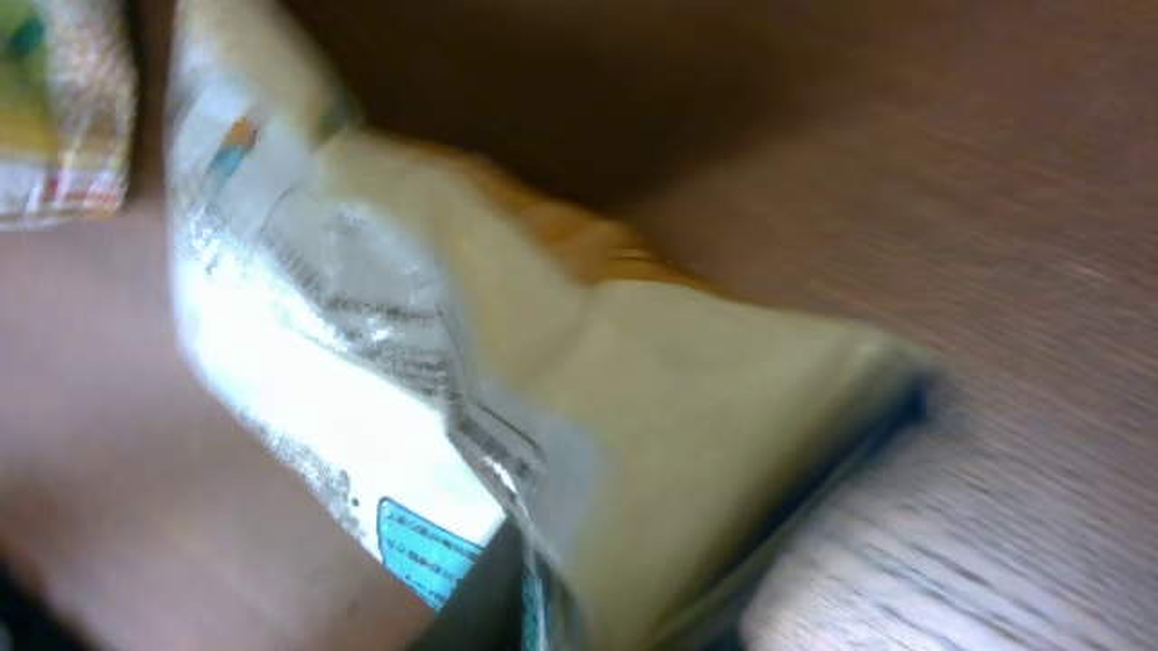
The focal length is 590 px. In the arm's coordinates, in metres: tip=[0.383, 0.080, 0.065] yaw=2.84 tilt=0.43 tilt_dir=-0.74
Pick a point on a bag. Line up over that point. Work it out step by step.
Bag: pixel (565, 360)
Where the gripper would land: (678, 389)
Offset right in the picture ≈ -0.008 m
Offset up in the picture ≈ 0.026 m
Picture right, in the arm's axes = (cos(yaw), sin(yaw)) = (cos(2.84), sin(2.84)) = (-0.955, 0.297)
Picture up, in the arm's axes = (-sin(yaw), cos(yaw)) = (-0.297, -0.955)
Move = offset right × picture right + offset up × picture up = -0.008 × (-0.955, 0.297) + 0.026 × (-0.297, -0.955) = (0.000, -0.027) m
New position = tip + move = (0.383, 0.080) + (0.000, -0.027) = (0.383, 0.053) m
Distance to move = √(0.000² + (-0.027)²) = 0.027 m
Lined up before moving (within 0.02 m)? 0.027 ≥ 0.02, so no
